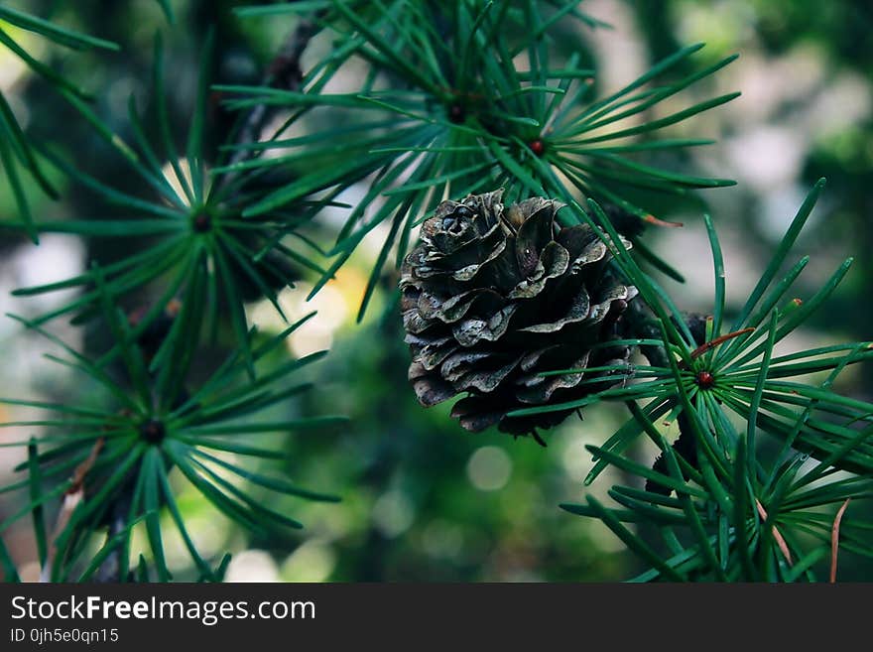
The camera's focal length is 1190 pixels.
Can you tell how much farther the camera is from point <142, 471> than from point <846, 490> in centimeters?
4.2 cm
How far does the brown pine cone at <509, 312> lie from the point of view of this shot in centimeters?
14.0 cm
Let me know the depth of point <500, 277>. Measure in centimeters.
14.4 cm
